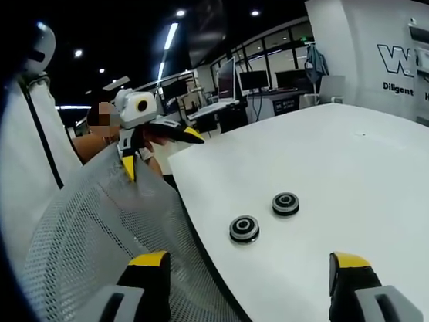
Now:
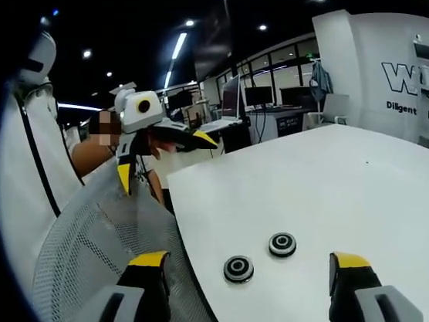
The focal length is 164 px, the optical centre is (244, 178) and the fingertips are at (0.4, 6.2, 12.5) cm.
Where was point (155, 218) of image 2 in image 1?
[158, 197]
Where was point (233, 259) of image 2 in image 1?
[238, 219]
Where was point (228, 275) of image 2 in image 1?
[233, 235]
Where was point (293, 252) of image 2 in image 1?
[297, 210]
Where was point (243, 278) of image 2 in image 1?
[249, 237]
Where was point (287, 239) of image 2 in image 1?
[290, 198]
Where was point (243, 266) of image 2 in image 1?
[248, 224]
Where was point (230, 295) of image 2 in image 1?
[237, 257]
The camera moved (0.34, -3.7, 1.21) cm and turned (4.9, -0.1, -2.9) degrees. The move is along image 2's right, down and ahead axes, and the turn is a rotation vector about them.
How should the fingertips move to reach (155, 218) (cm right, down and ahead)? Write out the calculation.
Same point in image 1: (158, 197)
Lens distortion: too large to triangulate
Depth: about 30.1 cm
Right of the camera: about -18.7 cm
Down from the camera: about 8.2 cm
Offset = (right, down, depth) - fingertips = (-18.7, 8.2, 30.1) - (0.4, 6.2, 12.5) = (-19.1, 2.0, 17.6) cm
Would the fingertips close on that exact spot? no
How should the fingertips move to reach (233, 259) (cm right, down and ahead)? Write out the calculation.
Same point in image 1: (238, 219)
Lens distortion: too large to triangulate
Depth: about 21.8 cm
Right of the camera: about -1.6 cm
Down from the camera: about 11.6 cm
Offset = (right, down, depth) - fingertips = (-1.6, 11.6, 21.8) - (0.4, 6.2, 12.5) = (-2.0, 5.4, 9.3) cm
Would the fingertips close on that exact spot? no
